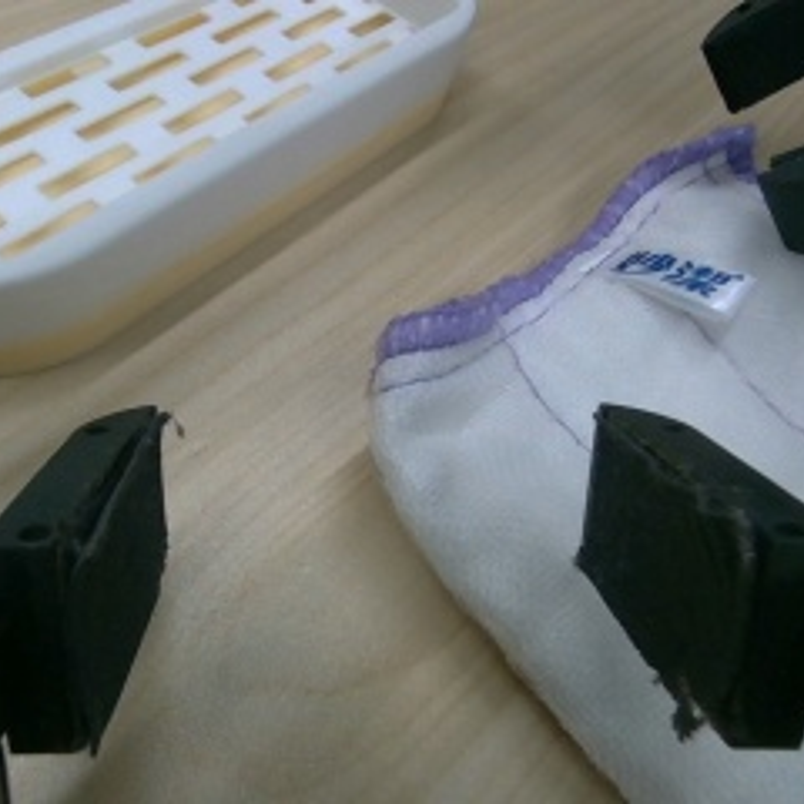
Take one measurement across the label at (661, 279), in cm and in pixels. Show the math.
Physical span ≈ 2.5 cm
Opposite edges: (615, 268), (741, 299)
Span in pixels = √((741 - 615)² + (299 - 268)²) = 130 px
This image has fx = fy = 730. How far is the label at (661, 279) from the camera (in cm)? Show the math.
Distance from the camera = focal length × physical span / span in pixels = 730 × 2.5 / 130 = 14.0 cm
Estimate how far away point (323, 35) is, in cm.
18.3
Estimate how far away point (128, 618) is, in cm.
8.3
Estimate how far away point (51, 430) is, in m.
0.127
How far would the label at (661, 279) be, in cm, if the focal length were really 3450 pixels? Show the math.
Distance from the camera = focal length × physical span / span in pixels = 3450 × 2.5 / 130 = 66.3 cm
